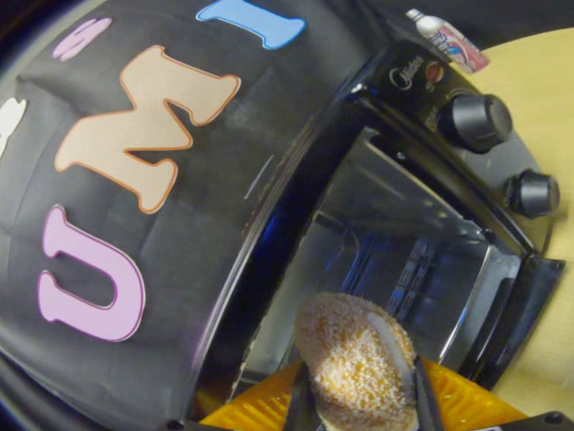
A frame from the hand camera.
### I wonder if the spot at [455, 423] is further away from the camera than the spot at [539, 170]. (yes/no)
No.

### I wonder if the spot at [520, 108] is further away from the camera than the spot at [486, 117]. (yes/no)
Yes.

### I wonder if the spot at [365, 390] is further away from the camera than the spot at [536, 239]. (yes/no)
No.

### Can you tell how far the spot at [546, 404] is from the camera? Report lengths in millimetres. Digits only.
80

